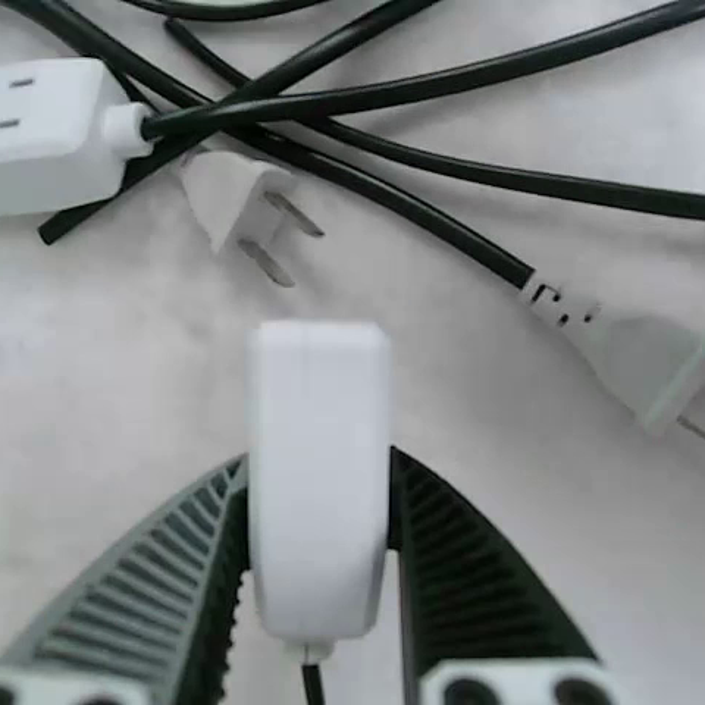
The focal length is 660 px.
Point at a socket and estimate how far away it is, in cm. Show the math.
Location: (8, 132)
Edges: (14, 65), (27, 214)
Size in pixels = sqrt((27 - 14)**2 + (214 - 65)**2) = 150 px
True size ~ 3.5 cm
Depth = focal length * true size / size in pixels = 660 * 3.5 / 150 = 15.4 cm
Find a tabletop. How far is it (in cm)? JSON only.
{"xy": [22, 442], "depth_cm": 18.1}
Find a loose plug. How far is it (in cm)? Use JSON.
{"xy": [229, 199], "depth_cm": 15.6}
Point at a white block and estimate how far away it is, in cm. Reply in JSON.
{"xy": [317, 388], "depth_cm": 10.2}
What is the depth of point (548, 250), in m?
0.146
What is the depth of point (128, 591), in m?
0.090
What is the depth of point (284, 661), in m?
0.164
